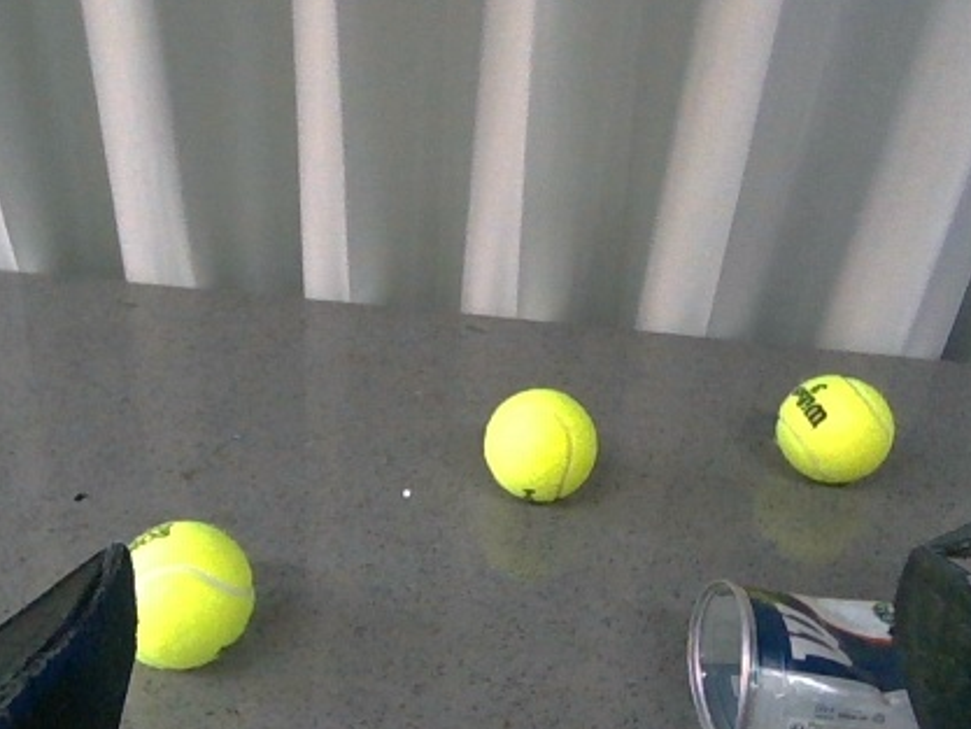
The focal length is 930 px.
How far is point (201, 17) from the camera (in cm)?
67.0
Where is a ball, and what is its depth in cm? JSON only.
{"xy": [834, 425], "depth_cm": 55.8}
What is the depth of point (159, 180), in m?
0.739
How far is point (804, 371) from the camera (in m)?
0.723
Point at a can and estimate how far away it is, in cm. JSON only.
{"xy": [792, 674], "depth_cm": 36.4}
